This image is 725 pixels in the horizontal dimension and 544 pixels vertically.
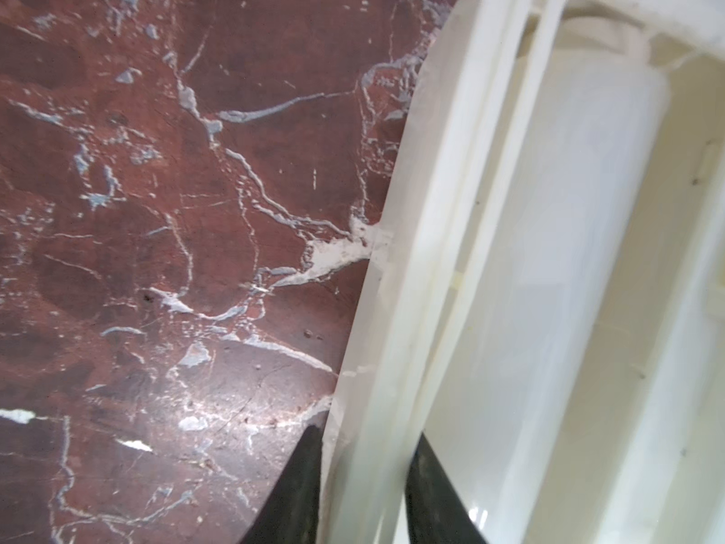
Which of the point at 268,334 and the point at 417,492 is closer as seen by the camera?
the point at 417,492

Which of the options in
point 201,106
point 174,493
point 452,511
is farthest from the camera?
point 174,493

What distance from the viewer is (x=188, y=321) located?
0.463ft

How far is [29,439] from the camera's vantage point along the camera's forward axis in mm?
139

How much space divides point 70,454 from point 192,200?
0.125 meters

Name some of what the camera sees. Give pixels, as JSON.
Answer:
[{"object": "roll", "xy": [568, 235]}]

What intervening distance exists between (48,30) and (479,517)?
27.1 cm

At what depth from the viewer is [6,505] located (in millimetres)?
141

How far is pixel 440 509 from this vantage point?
2.53 inches

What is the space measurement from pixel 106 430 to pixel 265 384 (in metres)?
0.075

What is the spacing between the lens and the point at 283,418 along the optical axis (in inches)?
6.01

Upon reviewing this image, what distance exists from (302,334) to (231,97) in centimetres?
10.4

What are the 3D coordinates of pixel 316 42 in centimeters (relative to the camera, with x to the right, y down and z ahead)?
(-2.0, -9.4, 13.3)

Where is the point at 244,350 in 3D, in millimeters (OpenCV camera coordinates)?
(-57, 35, 146)

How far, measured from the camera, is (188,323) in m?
0.141

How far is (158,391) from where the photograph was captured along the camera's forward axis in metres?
0.143

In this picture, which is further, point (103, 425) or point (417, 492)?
point (103, 425)

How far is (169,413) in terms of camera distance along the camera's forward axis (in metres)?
0.145
